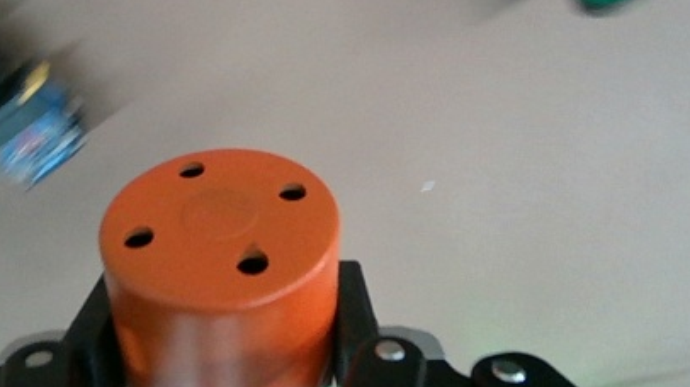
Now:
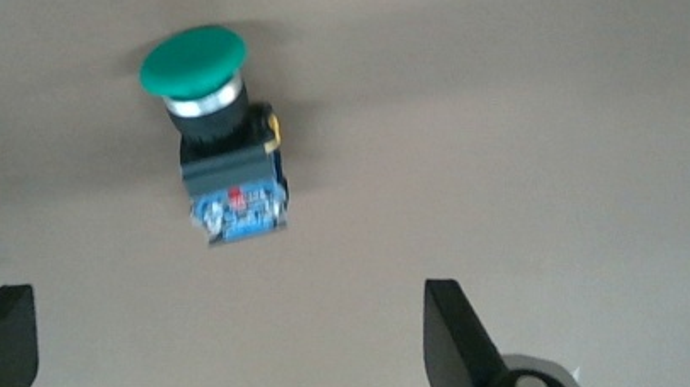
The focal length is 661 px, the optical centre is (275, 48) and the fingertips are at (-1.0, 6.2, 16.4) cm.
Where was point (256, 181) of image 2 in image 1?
[38, 122]
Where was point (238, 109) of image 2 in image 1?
out of view
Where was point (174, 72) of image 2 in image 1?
out of view
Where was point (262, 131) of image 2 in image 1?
[26, 79]
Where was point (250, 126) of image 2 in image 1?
[18, 77]
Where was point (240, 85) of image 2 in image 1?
out of view
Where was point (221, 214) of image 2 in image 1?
[29, 156]
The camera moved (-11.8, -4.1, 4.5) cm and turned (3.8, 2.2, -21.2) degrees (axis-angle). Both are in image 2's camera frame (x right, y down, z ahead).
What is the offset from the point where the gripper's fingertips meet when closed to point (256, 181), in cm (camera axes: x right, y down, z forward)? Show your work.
Same point in image 1: (38, 122)
Lens distortion: small
Without the rotation = (38, 122) rotated by (-3.8, -2.2, 21.2) degrees = (-11, 70)
Parallax in x = -11 − 256 = -267 px
Pixels from centre = -11 − 275 = -286 px
Depth = (focal length × move right − pixels from centre × move ahead) / parallax = (661 × (-11.8) − (-286) × 4.5) / (-267) = (-7799.8 − (-1287)) / (-267) = -6512.8 / (-267) = 24.4 cm
Right of the camera = (x − centre x) × depth / focal length = (256 − 275) × 24.4 / 661 = -0.7 cm
Down from the camera = (y − centre y) × depth / focal length = (181 − 48) × 24.4 / 661 = 4.9 cm
From the fingertips = (right, down, depth) − fingertips = (-0.7, 4.9, 24.4) − (-1.0, 6.2, 16.4) = (0.3, -1.3, 8.0) cm
If I closed now, would that point be between the fingertips? no
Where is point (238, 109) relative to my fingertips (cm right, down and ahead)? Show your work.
Same point in image 1: out of view, so can't triangulate
Estimated depth ≈ 23.5 cm
Right of the camera = (x − centre x) × depth / focal length = (238 − 275) × 23.5 / 661 = -1.3 cm
Down from the camera = (y − centre y) × depth / focal length = (109 − 48) × 23.5 / 661 = 2.2 cm
From the fingertips = (right, down, depth) − fingertips = (-1.3, 2.2, 23.5) − (-1.0, 6.2, 16.4) = (-0.3, -4.0, 7.1) cm
If I closed now, would that point be between the fingertips? no
